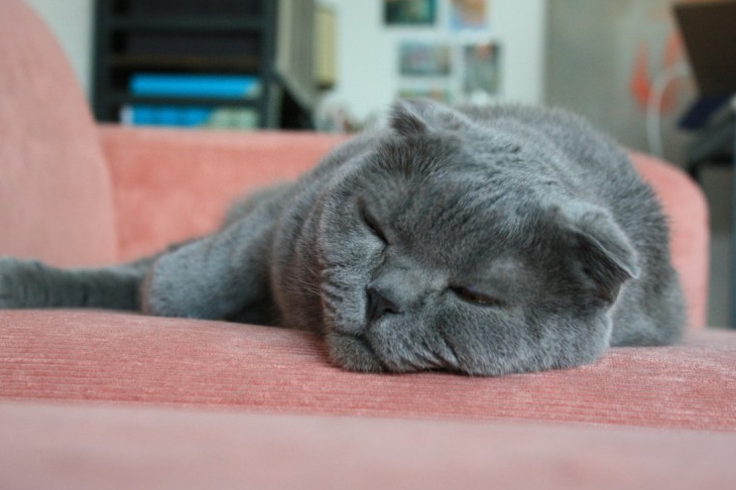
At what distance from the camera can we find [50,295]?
1210 millimetres

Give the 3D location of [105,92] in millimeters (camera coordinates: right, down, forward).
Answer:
(-912, -530, 2608)

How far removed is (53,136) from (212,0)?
4.14 ft

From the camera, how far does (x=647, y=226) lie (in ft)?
3.58

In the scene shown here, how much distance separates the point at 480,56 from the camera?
3823 millimetres

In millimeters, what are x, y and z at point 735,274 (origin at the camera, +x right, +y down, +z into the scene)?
(1191, 97, 2467)

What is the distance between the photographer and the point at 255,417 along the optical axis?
1.51ft

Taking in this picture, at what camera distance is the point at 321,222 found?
893 mm

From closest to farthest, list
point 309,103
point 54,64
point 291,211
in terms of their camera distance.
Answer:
point 291,211 → point 54,64 → point 309,103

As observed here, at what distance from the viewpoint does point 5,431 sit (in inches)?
16.1

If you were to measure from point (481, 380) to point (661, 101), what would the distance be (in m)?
3.27

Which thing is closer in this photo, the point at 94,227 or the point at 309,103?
the point at 94,227

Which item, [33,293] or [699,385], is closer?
[699,385]

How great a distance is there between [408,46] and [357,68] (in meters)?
0.29

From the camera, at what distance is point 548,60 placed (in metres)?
3.77

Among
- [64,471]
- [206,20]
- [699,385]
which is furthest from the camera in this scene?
[206,20]

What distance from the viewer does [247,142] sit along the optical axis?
6.52 ft

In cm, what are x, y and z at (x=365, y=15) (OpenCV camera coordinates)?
(-1, -119, 391)

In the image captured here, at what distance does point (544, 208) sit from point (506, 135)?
0.60ft

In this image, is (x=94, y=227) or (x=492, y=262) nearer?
(x=492, y=262)

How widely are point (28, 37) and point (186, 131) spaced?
0.60m

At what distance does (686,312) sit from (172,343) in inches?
32.8

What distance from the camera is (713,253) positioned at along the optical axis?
358 cm
